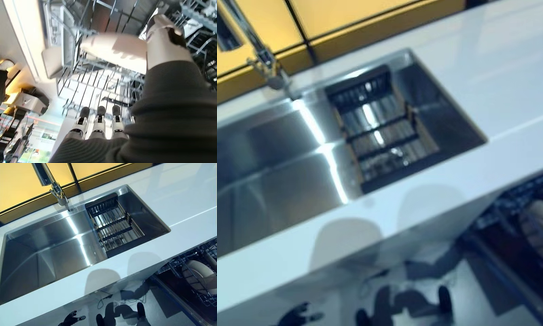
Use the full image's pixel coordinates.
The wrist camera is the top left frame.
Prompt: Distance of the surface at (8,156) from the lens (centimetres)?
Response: about 150 cm

